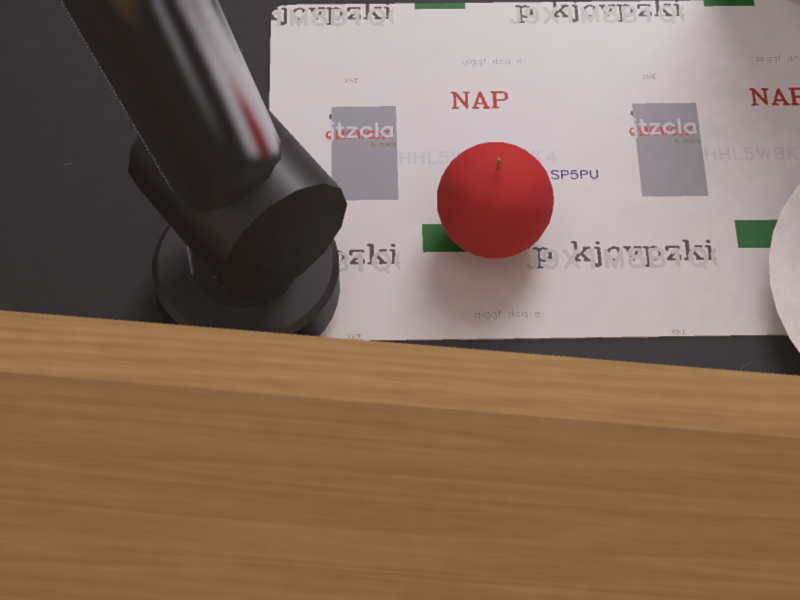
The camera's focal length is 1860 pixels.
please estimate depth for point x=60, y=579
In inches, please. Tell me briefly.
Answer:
About 25.6 inches.
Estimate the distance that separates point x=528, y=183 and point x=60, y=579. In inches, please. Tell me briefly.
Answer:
roughly 22.8 inches
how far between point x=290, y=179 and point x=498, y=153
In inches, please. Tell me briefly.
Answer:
The distance is about 6.9 inches.
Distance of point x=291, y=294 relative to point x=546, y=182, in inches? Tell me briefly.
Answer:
About 7.0 inches, straight-line.
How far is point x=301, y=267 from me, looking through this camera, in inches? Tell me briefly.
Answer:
Maybe 44.0 inches.
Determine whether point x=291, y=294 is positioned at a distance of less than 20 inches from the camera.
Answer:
No.
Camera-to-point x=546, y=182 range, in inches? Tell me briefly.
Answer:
About 46.5 inches from the camera.
